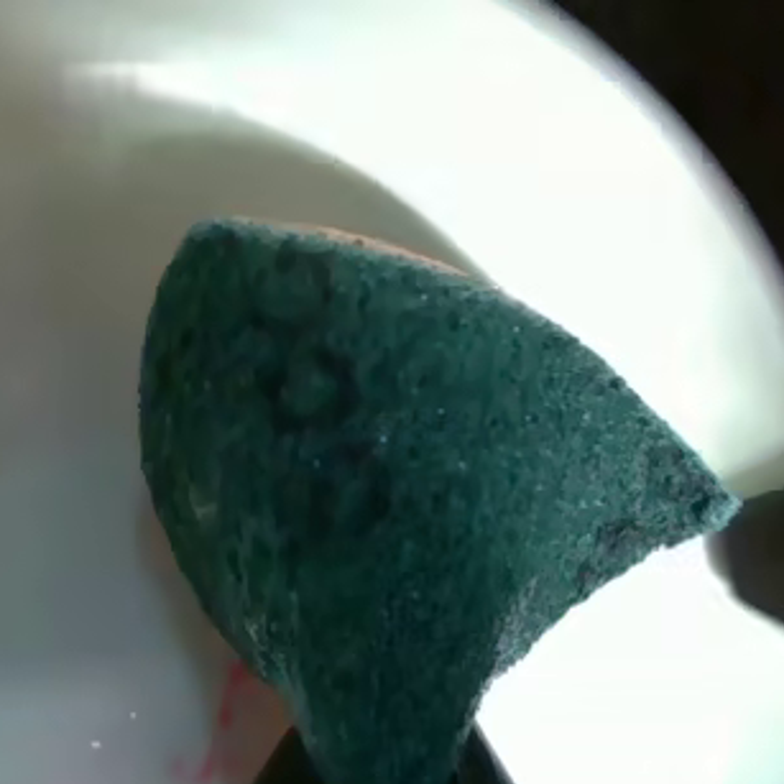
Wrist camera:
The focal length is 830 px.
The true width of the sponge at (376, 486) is 5.5 centimetres.
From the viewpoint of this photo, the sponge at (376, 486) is 7.7 centimetres away.
